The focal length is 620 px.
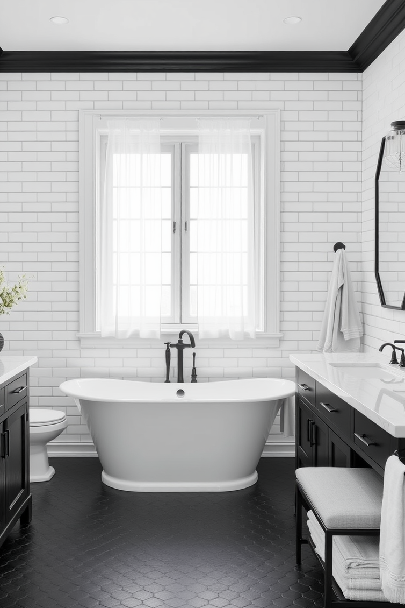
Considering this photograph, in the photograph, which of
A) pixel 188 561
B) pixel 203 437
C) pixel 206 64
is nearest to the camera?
pixel 188 561

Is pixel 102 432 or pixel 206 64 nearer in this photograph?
pixel 102 432

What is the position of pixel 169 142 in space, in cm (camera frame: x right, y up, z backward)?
(-27, 131, -514)

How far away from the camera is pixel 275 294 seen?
5.09m

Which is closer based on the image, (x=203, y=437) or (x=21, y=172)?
(x=203, y=437)

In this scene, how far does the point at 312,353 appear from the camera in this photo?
4987mm

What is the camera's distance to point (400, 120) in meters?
3.55

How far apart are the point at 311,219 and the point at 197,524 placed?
8.62 ft

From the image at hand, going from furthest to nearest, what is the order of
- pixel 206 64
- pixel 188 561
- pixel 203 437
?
pixel 206 64 → pixel 203 437 → pixel 188 561

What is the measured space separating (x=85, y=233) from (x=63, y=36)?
1448mm

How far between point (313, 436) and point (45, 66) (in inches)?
137

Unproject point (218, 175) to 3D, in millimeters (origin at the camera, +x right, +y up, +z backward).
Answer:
(125, 1025, -5021)

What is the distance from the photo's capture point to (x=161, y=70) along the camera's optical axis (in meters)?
5.00

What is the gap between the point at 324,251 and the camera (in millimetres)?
5123

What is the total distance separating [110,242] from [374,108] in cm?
225

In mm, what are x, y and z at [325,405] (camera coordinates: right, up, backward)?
(648, -534, -3302)

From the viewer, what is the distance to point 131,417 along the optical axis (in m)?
4.10

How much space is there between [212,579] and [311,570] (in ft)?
1.65

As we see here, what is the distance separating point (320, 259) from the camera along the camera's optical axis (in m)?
5.12

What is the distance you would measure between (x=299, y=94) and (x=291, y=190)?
2.50 feet

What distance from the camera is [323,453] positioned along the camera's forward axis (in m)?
3.49

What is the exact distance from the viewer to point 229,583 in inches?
115
